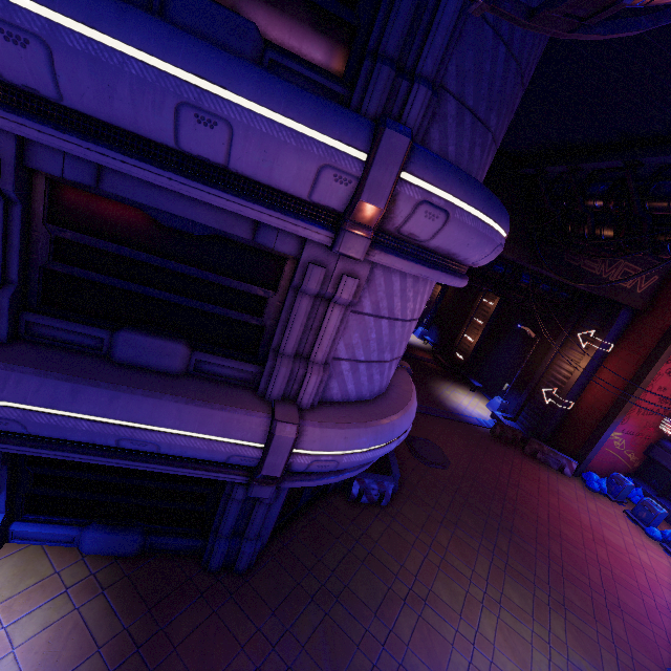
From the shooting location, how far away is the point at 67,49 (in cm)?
339

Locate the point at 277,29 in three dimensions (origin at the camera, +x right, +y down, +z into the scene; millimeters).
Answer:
(-803, -4217, 4629)

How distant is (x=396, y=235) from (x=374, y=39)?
2609 millimetres

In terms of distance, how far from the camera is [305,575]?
8320 mm

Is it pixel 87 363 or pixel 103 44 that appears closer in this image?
pixel 103 44

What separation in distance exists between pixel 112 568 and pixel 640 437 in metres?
24.2

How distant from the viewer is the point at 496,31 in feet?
16.5

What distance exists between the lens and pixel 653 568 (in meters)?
13.5

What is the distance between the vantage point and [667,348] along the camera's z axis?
627 inches

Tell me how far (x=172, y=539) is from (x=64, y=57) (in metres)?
8.57

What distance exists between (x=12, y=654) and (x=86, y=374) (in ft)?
15.9

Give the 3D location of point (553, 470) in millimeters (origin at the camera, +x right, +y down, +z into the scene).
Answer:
(11814, 7316, 18219)

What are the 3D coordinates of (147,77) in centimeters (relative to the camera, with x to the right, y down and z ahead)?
(-201, -276, 358)

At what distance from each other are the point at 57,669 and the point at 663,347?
2339 centimetres

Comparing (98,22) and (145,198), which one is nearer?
(98,22)

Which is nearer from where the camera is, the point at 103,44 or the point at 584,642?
the point at 103,44

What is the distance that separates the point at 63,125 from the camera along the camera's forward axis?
13.0ft

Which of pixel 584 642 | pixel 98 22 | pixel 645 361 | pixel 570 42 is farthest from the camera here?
pixel 645 361

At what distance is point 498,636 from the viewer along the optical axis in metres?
8.62

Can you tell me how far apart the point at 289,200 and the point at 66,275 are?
12.5ft

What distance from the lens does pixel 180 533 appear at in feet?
25.2

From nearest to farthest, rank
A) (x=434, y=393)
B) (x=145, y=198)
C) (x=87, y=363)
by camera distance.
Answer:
(x=145, y=198)
(x=87, y=363)
(x=434, y=393)

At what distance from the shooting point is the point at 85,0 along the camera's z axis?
334 cm
